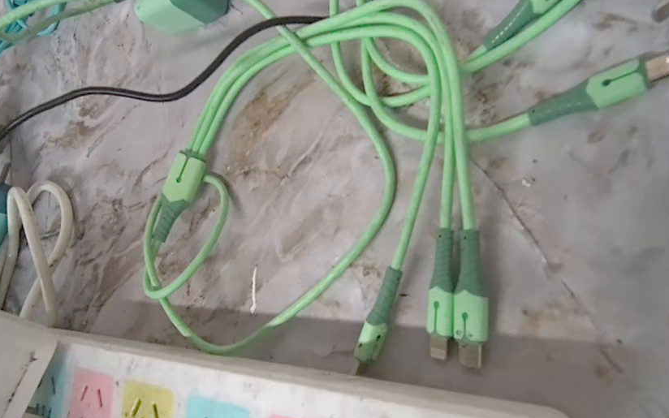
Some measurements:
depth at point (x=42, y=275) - 311 mm
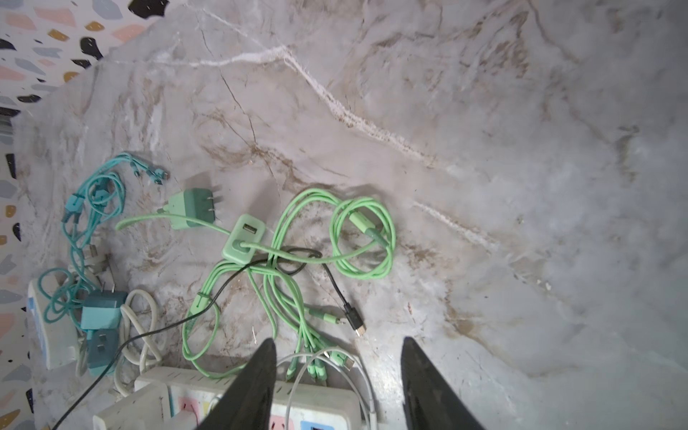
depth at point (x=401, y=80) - 208 mm
